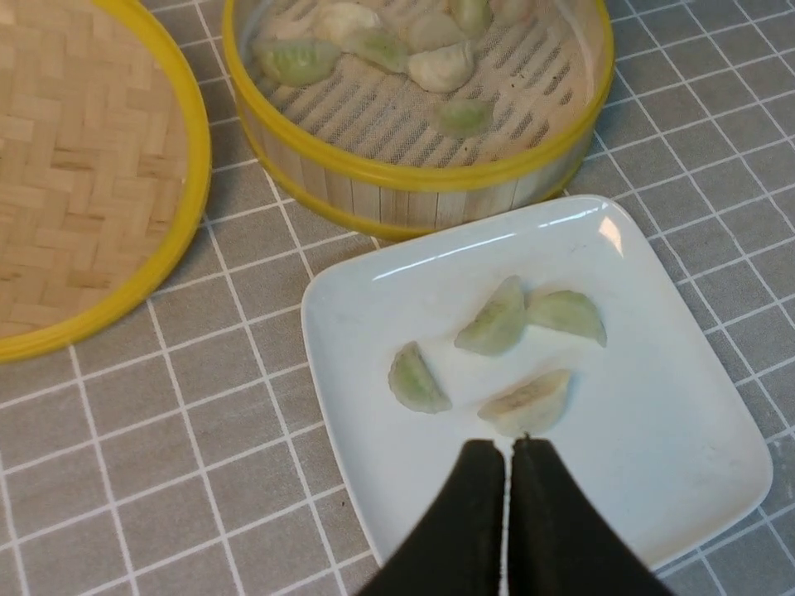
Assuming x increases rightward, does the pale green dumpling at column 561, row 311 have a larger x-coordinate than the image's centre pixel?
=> yes
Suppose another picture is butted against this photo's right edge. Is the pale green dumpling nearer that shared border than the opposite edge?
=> yes
